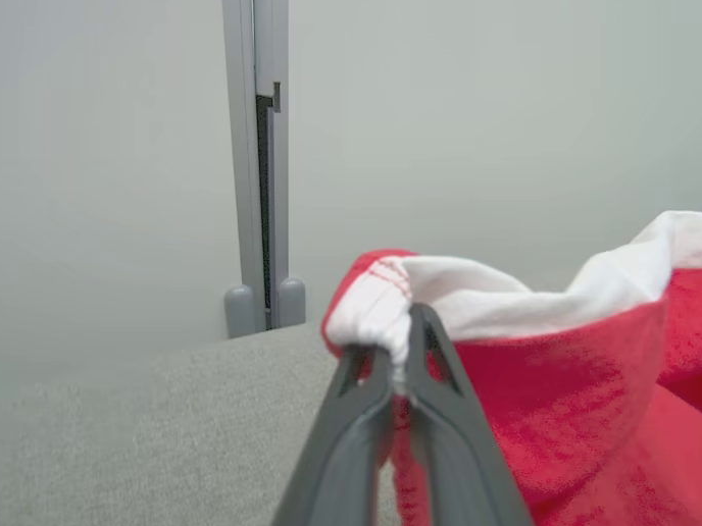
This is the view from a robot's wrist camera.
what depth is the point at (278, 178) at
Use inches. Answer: 26.1in
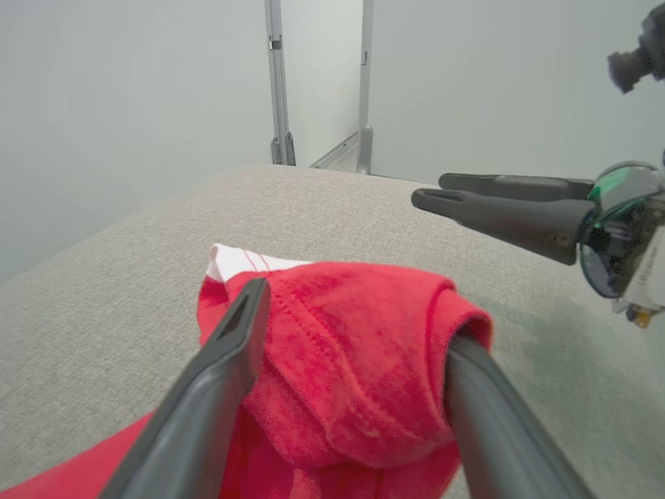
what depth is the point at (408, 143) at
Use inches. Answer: 40.2in
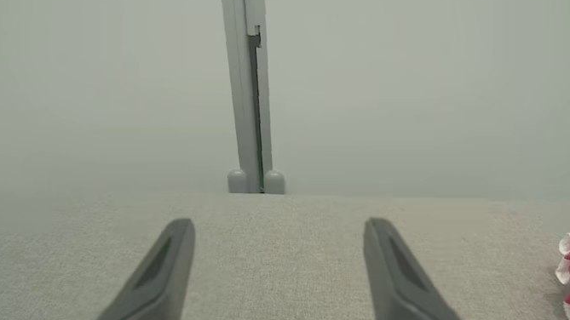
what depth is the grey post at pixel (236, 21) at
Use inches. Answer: 27.6in
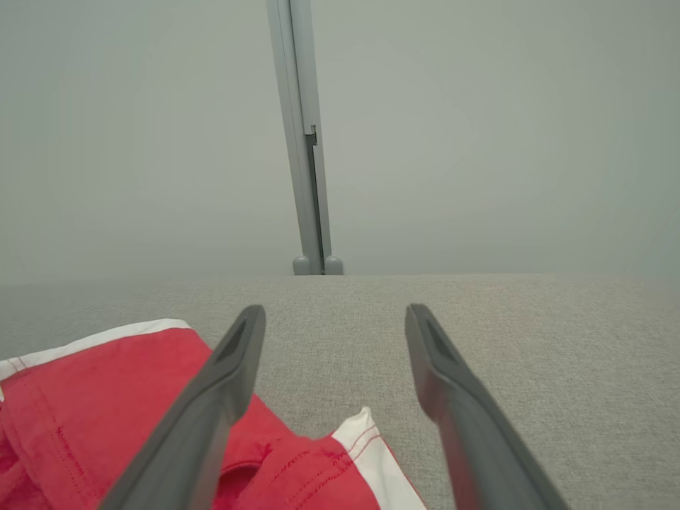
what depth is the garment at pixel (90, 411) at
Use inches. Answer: 7.7in
